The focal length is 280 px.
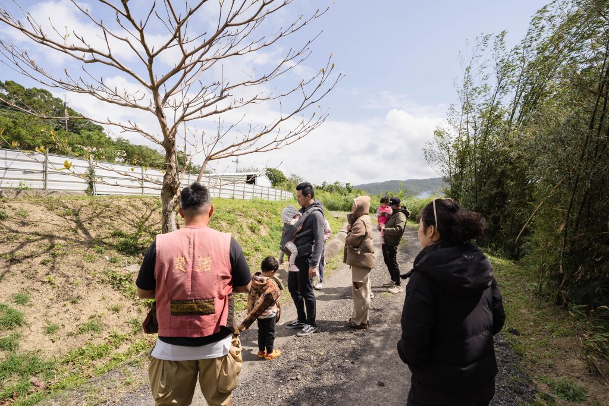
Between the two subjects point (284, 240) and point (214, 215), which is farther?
point (214, 215)

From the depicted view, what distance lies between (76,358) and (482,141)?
12422 millimetres

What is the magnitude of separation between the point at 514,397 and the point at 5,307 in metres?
6.01

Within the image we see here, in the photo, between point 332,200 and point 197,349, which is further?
point 332,200

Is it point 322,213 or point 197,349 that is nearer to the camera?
point 197,349

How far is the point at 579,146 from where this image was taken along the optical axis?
4086 millimetres

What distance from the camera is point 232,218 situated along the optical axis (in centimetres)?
809

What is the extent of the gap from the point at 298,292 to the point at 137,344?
90.0 inches

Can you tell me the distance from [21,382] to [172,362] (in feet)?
9.23

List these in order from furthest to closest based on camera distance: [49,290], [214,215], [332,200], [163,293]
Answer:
[332,200] → [214,215] → [49,290] → [163,293]

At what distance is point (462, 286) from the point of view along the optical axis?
135cm

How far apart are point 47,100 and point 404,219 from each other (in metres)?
45.8

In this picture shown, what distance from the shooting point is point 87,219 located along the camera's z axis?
18.3 ft

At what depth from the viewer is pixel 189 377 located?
66.1 inches

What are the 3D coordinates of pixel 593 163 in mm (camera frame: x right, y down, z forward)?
(4021, -555, 3926)

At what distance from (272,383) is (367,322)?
176cm

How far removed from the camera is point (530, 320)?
14.8 feet

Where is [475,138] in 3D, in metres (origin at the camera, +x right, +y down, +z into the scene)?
(6.52, -2.45, 10.75)

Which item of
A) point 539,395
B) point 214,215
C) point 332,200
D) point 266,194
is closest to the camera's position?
point 539,395

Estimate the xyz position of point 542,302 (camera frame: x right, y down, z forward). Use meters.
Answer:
(4.15, 1.75, 4.93)

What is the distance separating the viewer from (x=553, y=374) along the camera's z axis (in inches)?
127

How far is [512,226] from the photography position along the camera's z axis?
357 inches

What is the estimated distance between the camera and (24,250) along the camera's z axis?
4.40 m
